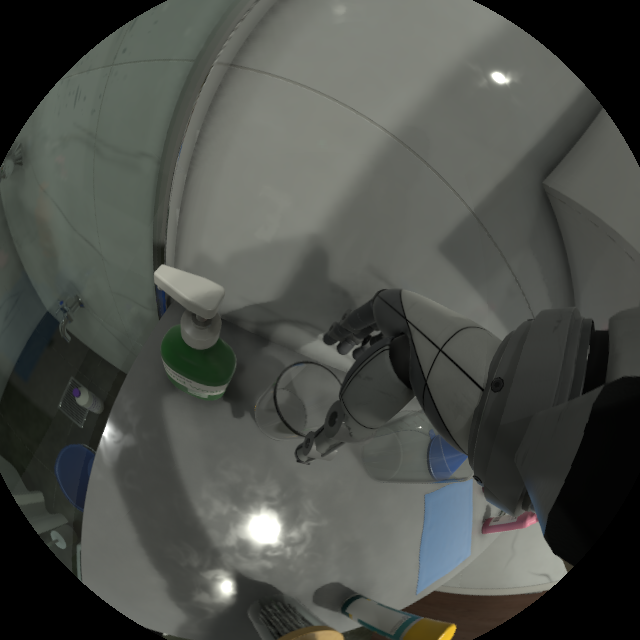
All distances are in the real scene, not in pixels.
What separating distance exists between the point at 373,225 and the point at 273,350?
0.221 metres

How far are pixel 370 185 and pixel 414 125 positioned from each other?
64 millimetres

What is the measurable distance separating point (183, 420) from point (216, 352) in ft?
0.377

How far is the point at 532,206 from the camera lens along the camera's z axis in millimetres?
111

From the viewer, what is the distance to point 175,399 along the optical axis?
0.647 ft

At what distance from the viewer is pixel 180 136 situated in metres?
0.098

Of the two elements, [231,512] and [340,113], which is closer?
[340,113]

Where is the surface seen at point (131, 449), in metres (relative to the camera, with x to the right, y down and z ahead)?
(-0.203, 0.139, 0.134)

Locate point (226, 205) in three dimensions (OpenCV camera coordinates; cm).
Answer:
(-8.8, -10.8, 16.8)

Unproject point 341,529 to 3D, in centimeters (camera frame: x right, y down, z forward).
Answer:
(2.9, 28.7, 19.1)

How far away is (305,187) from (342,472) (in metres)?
0.342

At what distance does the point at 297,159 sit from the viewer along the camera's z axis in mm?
134

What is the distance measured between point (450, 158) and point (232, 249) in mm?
223

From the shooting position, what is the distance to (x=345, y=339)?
21.8 cm

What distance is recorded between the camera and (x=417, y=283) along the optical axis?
0.683ft

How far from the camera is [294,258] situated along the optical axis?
20.7cm

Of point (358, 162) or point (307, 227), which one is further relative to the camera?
point (307, 227)

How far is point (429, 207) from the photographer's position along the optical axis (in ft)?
0.484

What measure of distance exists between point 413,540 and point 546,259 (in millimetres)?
484

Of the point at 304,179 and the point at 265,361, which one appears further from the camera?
the point at 265,361

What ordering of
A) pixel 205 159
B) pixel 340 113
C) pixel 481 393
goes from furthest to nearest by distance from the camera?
1. pixel 205 159
2. pixel 340 113
3. pixel 481 393

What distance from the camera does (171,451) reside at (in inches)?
6.37

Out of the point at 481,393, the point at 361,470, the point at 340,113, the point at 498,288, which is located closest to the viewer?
the point at 481,393
